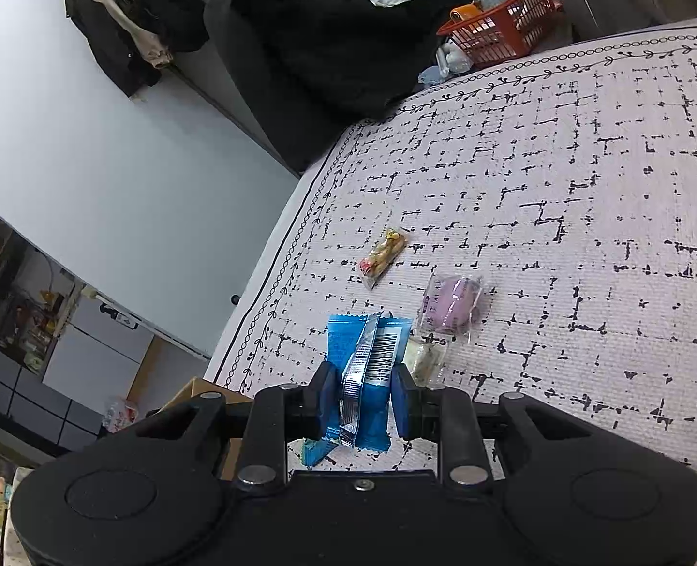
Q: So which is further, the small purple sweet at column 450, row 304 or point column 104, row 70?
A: point column 104, row 70
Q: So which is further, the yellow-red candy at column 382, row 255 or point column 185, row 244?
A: point column 185, row 244
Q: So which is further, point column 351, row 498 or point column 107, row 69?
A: point column 107, row 69
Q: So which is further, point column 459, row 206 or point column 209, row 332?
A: point column 209, row 332
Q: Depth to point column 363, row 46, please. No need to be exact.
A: approximately 46 cm
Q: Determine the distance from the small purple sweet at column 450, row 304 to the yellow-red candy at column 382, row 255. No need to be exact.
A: approximately 11 cm
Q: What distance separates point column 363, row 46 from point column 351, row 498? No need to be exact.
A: approximately 57 cm
